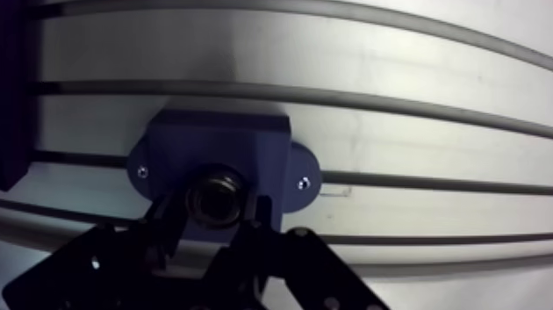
**Question:** pixel (238, 132) further than 77 millimeters from cam
Write 1 for yes and 0 for no.
**Answer:** 1

**Question:** Give the depth of pixel (459, 46) relative to the camera. I need it in mm.
**Answer:** The camera is 170 millimeters from pixel (459, 46).

**Question:** How far away from the viewer does pixel (38, 128) sit? I need it in mm.
**Answer:** Its depth is about 190 millimeters.

**Question:** Looking at this photo, is pixel (468, 205) or pixel (416, 18) farther from where the picture was taken?
**Answer:** Pixel (468, 205) is further away.

**Question:** Tell me how far into the scene pixel (76, 198) sits, measured from the camera. I need it in mm.
**Answer:** 214 millimeters or so.

